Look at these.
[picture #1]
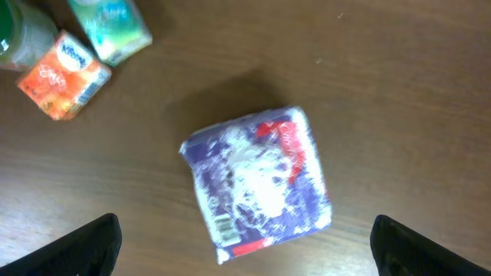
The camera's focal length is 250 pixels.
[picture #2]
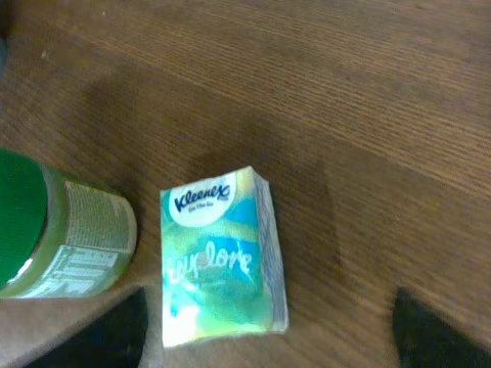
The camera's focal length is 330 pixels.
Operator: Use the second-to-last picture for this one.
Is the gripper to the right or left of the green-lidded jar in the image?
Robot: Right
